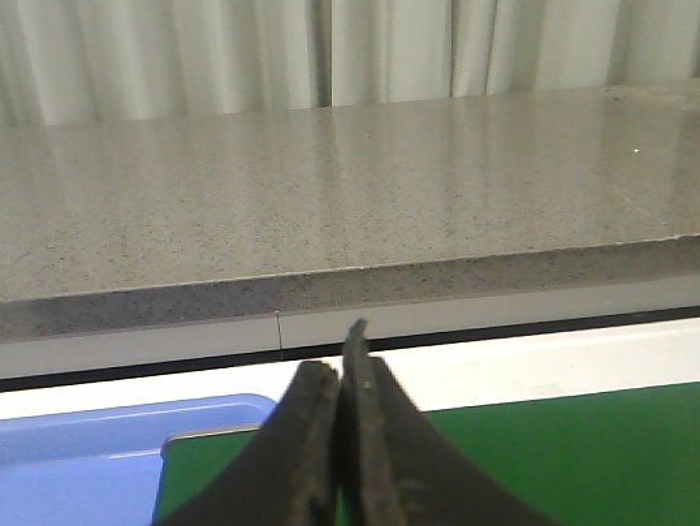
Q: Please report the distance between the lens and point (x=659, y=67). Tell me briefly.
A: Looks like 123.5 centimeters.
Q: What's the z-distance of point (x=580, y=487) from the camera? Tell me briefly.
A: I'd estimate 37.6 centimeters.
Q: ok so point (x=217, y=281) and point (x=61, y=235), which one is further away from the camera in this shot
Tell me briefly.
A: Point (x=61, y=235) is further away.
